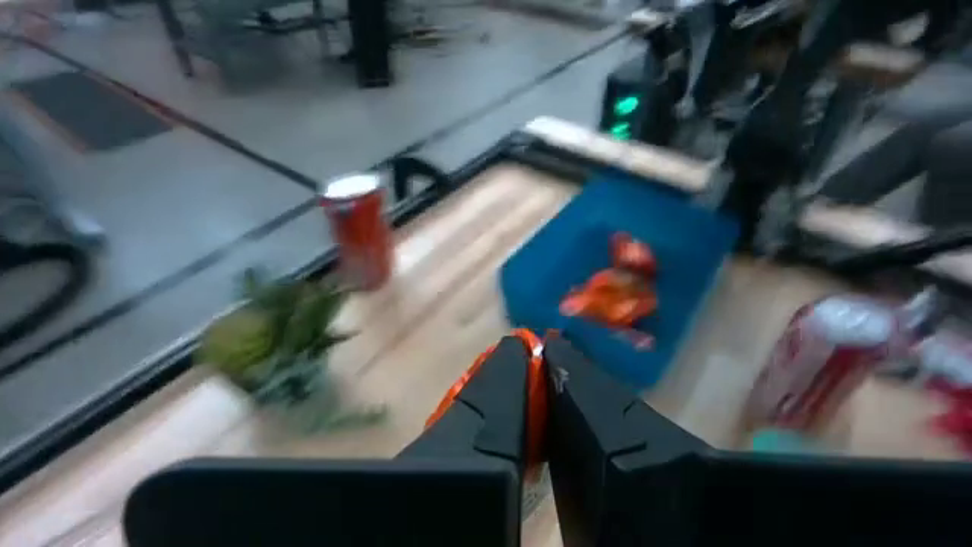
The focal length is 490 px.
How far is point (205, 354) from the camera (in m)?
0.402
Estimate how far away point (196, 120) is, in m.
2.907
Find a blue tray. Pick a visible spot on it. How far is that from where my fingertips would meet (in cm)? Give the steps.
Where the fingertips would meet: pixel (534, 363), depth ≈ 11.0 cm
Blue tray: pixel (623, 204), depth ≈ 64.7 cm
Forward = object depth - fingertip depth = 64.7 - 11.0 = 53.7 cm
Right of the fingertips ≈ 16.7 cm
Down from the fingertips ≈ -11.5 cm
Total distance = √(forward² + right² + down²) = √(53.7² + 16.7² + (-11.5)²) = 57.4 cm
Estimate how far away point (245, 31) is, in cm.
361.4
